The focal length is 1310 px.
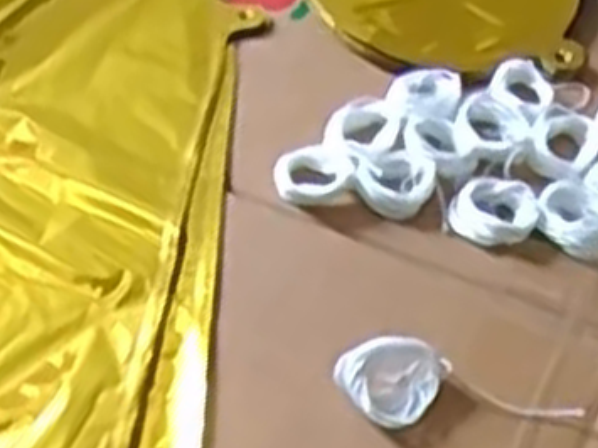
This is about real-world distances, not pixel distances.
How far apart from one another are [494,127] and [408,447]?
5.58 inches

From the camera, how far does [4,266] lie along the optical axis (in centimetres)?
45.1

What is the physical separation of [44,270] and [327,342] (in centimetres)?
10.1

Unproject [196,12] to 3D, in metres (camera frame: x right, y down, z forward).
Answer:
(-0.043, -0.089, 0.550)

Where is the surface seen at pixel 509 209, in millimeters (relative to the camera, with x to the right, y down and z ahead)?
(76, -5, 471)

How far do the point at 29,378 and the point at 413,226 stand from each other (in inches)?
5.66

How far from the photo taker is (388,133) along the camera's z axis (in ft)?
1.606

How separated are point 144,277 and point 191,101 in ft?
0.297

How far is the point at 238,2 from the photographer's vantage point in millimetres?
558

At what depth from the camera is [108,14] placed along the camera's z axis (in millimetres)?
543

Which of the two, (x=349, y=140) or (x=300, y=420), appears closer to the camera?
(x=300, y=420)

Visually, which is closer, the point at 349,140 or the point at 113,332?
the point at 113,332

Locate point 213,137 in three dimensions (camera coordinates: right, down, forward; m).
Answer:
(-0.033, -0.033, 0.496)

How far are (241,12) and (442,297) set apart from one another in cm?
17.1

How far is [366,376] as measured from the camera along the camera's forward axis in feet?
1.354

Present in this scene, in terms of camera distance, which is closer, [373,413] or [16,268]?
[373,413]

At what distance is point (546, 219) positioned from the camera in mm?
465

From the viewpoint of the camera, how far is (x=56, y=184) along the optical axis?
1.560ft

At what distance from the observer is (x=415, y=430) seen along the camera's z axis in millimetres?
410

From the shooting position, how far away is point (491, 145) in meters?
0.486
